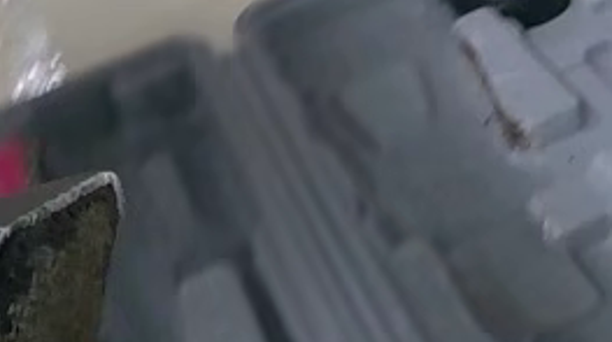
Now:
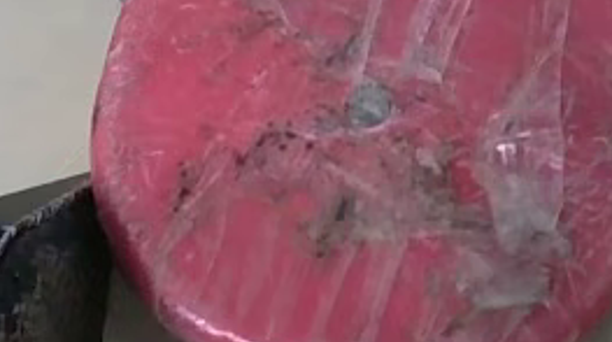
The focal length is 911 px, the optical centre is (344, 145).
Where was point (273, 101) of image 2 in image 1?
out of view
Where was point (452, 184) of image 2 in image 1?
out of view
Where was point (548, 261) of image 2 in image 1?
out of view
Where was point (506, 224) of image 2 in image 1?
out of view
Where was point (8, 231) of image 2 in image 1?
on the gripper
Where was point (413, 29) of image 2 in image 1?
out of view
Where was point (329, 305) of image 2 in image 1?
out of view
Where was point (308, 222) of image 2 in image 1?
out of view
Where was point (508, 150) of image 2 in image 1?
out of view
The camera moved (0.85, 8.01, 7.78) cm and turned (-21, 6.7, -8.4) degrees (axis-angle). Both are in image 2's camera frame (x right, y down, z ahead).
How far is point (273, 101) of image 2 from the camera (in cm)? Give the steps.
In image 1: out of view, so can't triangulate
Depth ~ 8.8 cm
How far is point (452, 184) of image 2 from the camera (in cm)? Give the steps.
In image 1: out of view, so can't triangulate
Depth ~ 8.4 cm
